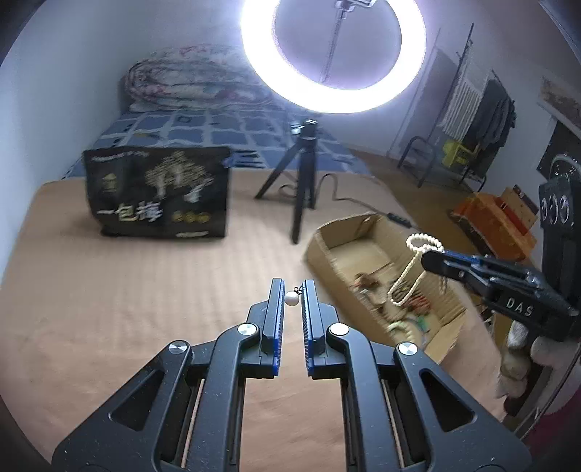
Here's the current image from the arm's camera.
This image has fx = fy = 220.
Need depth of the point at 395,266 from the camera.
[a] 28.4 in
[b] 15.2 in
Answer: b
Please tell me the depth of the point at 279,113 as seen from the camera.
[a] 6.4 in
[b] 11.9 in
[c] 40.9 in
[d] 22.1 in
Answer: c
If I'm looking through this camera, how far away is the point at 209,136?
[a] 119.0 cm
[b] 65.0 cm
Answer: b
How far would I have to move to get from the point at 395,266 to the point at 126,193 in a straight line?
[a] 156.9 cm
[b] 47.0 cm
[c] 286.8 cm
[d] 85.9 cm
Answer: b
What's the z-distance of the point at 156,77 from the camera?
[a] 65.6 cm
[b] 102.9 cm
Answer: a
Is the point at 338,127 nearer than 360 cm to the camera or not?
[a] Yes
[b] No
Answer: a
